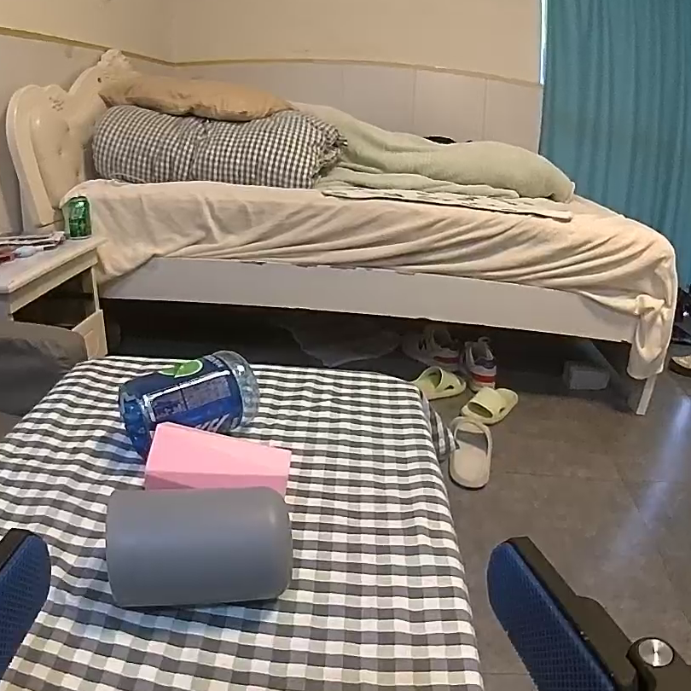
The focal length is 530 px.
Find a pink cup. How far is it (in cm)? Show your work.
Location: (217, 468)
Edges: (147, 455), (290, 460)
Span in the image = √((290 - 147)² + (460 - 455)²) = 143 px
True span ≈ 9.7 cm
Depth = focal length × true span / span in the image = 530 × 9.7 / 143 = 36.0 cm
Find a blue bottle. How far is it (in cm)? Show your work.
Location: (186, 400)
Edges: (121, 418), (256, 382)
Span in the image = √((256 - 121)² + (418 - 382)²) = 140 px
True span ≈ 12.0 cm
Depth = focal length × true span / span in the image = 530 × 12.0 / 140 = 45.4 cm
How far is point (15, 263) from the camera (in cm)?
116.4
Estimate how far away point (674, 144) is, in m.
2.211
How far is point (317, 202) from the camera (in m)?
1.407
